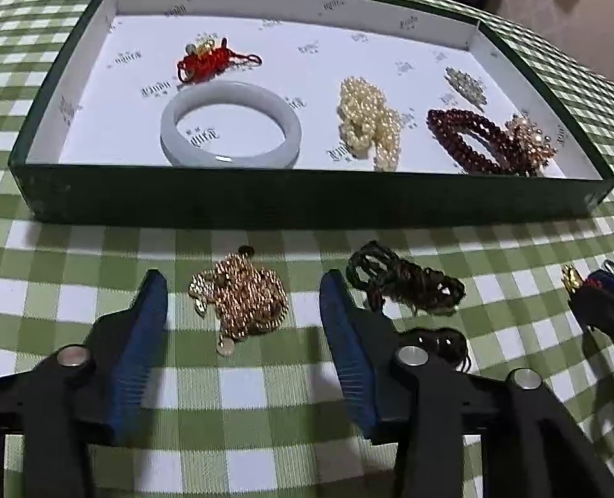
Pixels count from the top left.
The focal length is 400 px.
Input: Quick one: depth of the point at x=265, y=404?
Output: 12.5 centimetres
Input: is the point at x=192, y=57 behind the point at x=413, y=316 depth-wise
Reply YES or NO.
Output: YES
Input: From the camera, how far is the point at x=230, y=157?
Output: 17.4 centimetres
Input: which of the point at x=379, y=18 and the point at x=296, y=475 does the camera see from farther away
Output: The point at x=379, y=18
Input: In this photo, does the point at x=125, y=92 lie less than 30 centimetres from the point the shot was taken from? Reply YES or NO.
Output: YES
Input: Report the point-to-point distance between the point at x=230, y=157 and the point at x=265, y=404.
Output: 10.8 centimetres
